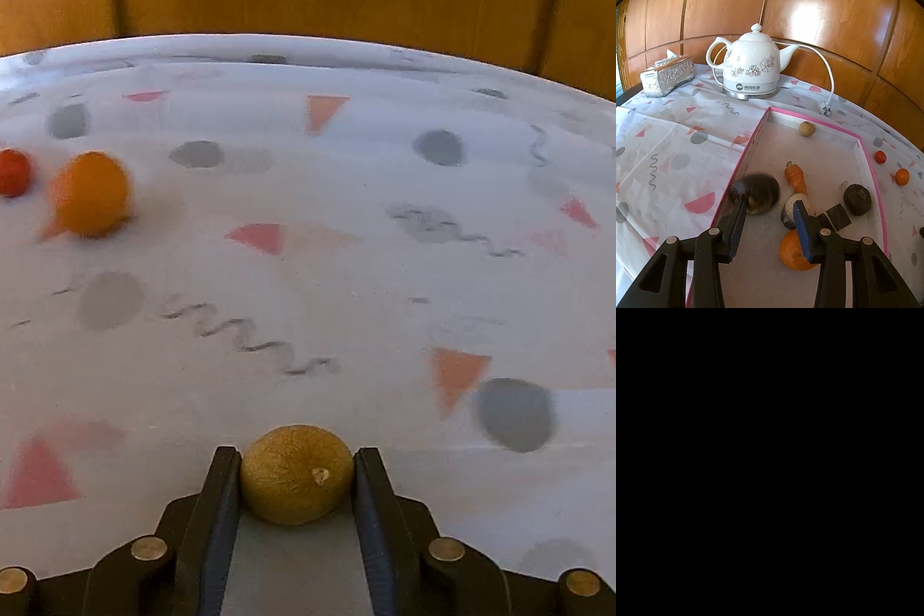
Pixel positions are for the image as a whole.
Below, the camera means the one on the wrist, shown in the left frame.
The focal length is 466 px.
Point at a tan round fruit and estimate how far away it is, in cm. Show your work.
Pixel: (298, 474)
Edge pixels: (240, 475), (353, 475)
Apparent size = 353 − 240 = 113 px
Actual size ≈ 2.8 cm
Depth = focal length × actual size ÷ apparent size = 466 × 2.8 ÷ 113 = 11.5 cm
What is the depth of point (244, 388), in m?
0.145
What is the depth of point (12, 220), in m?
0.201
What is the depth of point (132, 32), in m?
0.348
